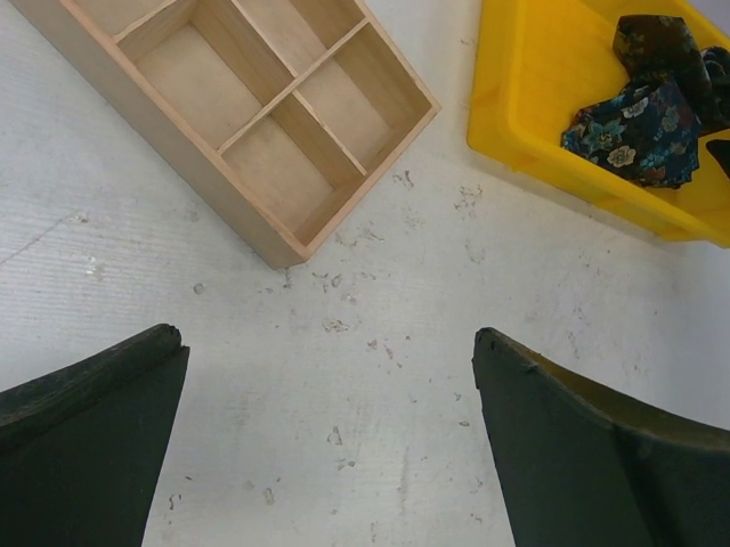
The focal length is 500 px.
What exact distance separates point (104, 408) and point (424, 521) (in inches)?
13.67

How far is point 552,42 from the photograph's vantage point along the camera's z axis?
51.7cm

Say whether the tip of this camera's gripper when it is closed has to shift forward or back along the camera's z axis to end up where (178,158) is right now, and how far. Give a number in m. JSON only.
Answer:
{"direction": "forward", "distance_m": 0.142}

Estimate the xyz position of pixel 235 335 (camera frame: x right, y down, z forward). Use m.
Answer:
(-0.085, 0.041, 0.320)

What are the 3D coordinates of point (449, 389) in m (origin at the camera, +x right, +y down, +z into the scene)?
(0.070, 0.096, 0.410)

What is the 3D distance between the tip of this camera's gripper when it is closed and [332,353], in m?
0.211

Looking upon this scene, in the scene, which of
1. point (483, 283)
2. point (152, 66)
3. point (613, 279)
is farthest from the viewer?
point (613, 279)

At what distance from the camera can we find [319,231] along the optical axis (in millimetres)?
302

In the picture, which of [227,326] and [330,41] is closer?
[227,326]

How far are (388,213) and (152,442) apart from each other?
0.966 ft

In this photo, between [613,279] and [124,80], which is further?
[613,279]

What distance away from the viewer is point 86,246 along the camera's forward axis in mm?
278

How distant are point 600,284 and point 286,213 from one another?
35.8 cm

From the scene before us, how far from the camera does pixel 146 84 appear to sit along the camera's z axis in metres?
0.253

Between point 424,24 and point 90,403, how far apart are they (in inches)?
16.78

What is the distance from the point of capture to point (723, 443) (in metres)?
0.065

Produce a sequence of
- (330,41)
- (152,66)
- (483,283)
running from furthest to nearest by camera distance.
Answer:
(483,283), (330,41), (152,66)

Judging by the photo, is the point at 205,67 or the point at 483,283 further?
the point at 483,283

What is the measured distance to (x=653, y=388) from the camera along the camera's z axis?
562mm

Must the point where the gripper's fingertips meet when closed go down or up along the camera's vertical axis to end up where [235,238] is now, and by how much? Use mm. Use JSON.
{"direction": "up", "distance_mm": 42}

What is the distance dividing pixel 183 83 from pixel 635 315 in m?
0.512

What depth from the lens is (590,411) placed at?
0.084 meters

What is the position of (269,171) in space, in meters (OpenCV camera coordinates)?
(-0.066, -0.070, 0.339)

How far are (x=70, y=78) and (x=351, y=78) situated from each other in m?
0.192

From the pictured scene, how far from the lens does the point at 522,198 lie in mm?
475

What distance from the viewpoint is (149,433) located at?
12.0cm

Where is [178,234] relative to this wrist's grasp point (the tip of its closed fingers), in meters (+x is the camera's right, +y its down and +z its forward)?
(-0.106, -0.044, 0.157)
